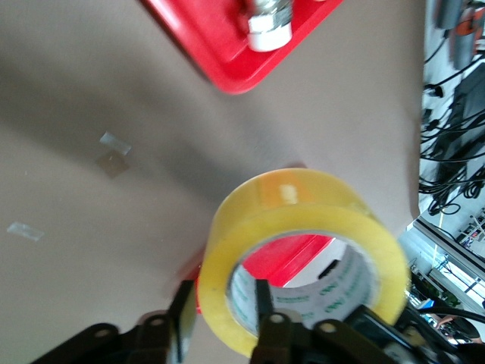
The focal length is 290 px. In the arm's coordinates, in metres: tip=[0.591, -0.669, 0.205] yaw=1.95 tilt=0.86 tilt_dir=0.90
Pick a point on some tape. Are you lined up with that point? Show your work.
Tape: at (295, 201)
Going straight down, the gripper lands at: (218, 283)
Error right in the image: about 0.048 m
Error up in the image: about 0.044 m
Image right, in the arm's axes = (cos(yaw), sin(yaw)) = (cos(1.95), sin(1.95)) = (-0.370, 0.929)
Image up, in the arm's axes = (-sin(yaw), cos(yaw)) = (-0.929, -0.370)
Move = error right * image right + error up * image up = 0.048 * (-0.370, 0.929) + 0.044 * (-0.929, -0.370) = (-0.059, 0.028) m
New position = tip + move = (0.591, -0.669) + (-0.059, 0.028) = (0.532, -0.641) m
Distance to move = sqrt((-0.059)^2 + 0.028^2) = 0.065 m
Lined up (within 0.02 m)? 0.065 >= 0.02, so no
